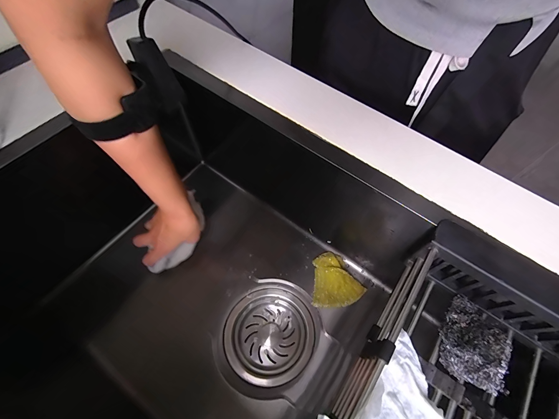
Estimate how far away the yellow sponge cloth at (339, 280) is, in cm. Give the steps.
Opposite edges: (330, 252), (330, 308)
Actual size ≈ 9.2 cm
Apparent size = 308 - 252 = 56 px
Focal length ≈ 270 px
Distance from the camera = focal length · actual size / apparent size = 270 · 9.2 / 56 = 44.4 cm
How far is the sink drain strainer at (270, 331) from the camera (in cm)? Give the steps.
Opposite edges: (270, 278), (270, 398)
Actual size ≈ 19.4 cm
Apparent size = 398 - 278 = 120 px
Distance from the camera = focal length · actual size / apparent size = 270 · 19.4 / 120 = 43.6 cm
